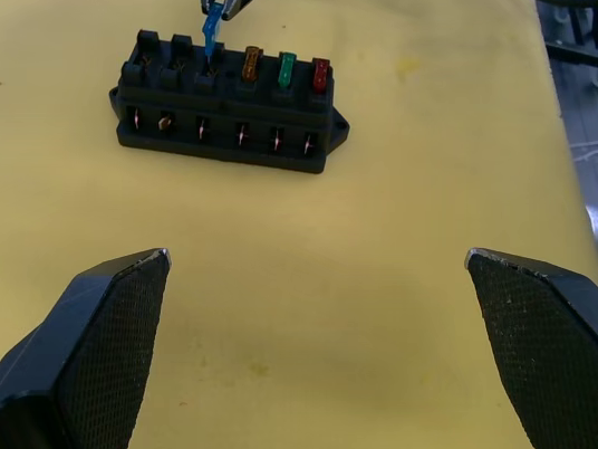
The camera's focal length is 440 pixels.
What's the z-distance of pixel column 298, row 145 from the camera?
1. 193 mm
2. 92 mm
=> 1
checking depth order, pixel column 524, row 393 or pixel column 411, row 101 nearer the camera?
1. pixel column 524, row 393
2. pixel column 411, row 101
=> 1
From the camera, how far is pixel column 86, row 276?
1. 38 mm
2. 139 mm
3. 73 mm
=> 3
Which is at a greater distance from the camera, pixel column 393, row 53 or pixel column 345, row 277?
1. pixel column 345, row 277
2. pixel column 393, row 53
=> 2
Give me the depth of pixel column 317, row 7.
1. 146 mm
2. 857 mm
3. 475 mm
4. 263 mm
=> 4
